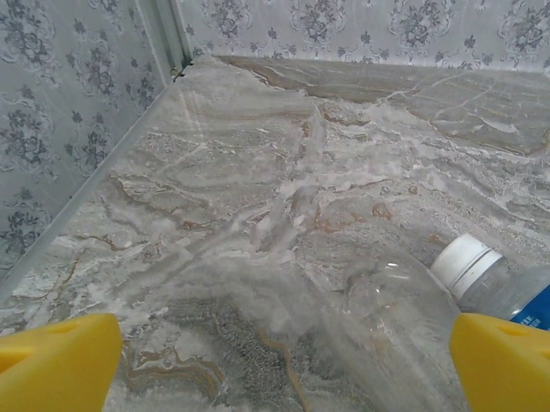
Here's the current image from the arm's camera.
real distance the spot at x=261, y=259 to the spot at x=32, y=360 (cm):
16.7
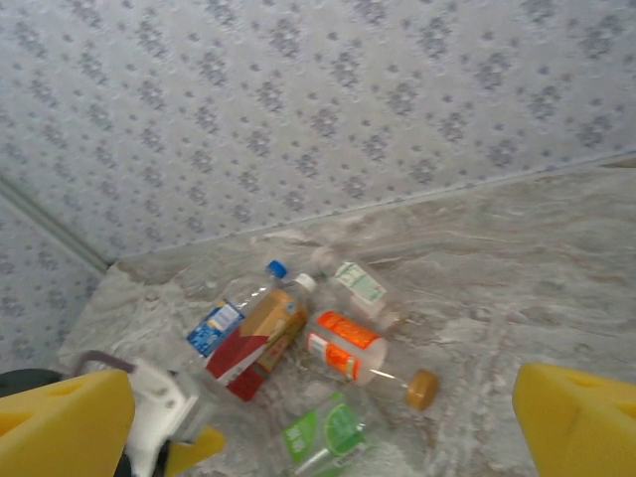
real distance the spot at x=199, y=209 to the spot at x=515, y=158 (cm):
56.0
